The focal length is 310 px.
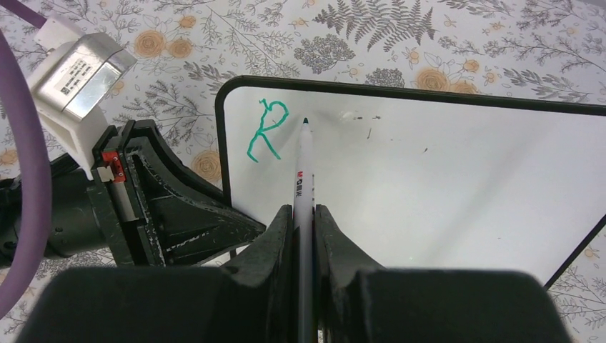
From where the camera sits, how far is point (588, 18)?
1.322ft

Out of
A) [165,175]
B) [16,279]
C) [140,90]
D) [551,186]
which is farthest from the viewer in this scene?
[140,90]

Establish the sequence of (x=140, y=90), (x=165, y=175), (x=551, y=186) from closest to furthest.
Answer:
(x=165, y=175) < (x=551, y=186) < (x=140, y=90)

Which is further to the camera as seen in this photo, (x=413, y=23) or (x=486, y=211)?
(x=413, y=23)

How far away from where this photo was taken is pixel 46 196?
0.314 feet

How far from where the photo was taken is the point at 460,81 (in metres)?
0.381

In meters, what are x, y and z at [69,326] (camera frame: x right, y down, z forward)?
(-0.025, 0.016, 0.032)

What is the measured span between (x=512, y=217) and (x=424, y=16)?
290 mm

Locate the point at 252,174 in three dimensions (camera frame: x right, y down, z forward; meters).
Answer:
(-0.039, -0.001, 0.229)

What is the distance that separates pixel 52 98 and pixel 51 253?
0.339 ft

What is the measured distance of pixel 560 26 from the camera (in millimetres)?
400

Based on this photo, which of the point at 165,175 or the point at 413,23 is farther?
the point at 413,23

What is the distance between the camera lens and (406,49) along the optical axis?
15.38 inches

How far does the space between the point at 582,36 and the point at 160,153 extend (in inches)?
20.56

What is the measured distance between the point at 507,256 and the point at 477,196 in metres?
0.080

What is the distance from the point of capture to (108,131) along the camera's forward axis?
20.2cm

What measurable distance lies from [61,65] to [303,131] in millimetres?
127

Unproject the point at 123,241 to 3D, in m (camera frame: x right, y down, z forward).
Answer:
(-0.114, 0.042, 0.193)

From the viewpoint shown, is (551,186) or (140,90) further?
(140,90)

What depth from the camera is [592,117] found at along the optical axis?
0.627ft

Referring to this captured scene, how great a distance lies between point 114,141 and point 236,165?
77 millimetres

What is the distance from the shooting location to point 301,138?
0.585ft

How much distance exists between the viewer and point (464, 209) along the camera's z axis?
0.780 feet
